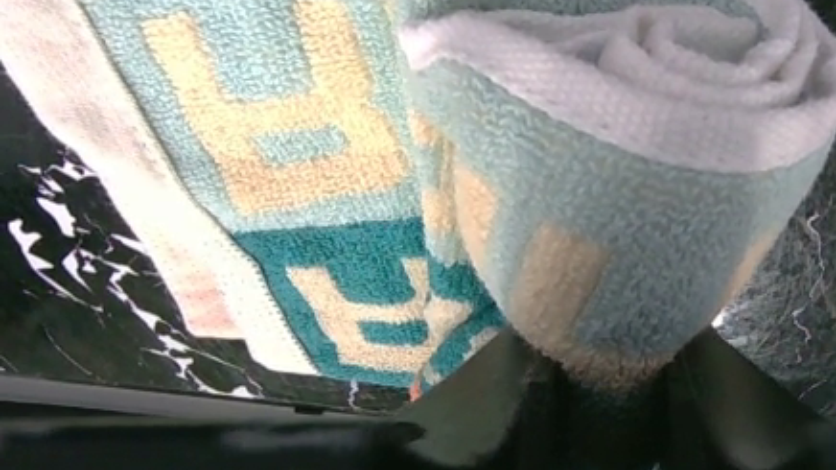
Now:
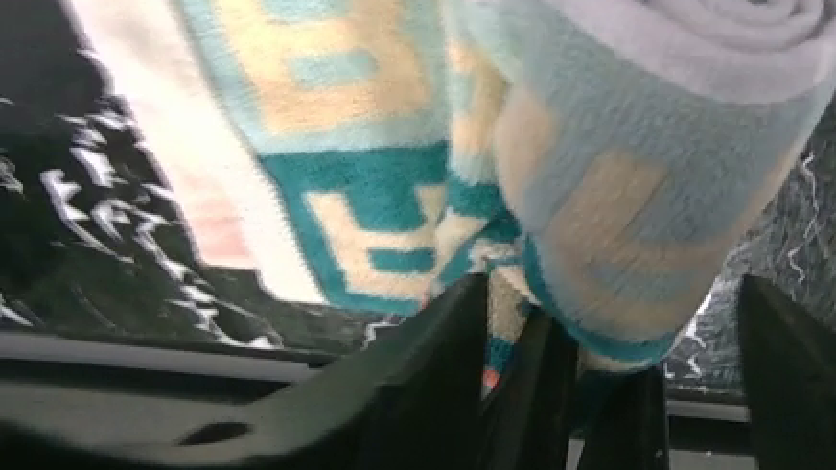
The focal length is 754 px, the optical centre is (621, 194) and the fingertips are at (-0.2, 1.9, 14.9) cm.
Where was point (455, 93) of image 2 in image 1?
[422, 166]
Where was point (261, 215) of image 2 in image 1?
[243, 290]
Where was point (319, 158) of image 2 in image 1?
[296, 234]
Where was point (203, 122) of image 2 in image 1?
[172, 203]
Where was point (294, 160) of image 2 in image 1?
[271, 237]
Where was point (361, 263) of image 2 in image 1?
[352, 335]
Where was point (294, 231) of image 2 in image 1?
[278, 305]
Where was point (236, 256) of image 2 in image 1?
[223, 327]
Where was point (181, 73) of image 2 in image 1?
[143, 156]
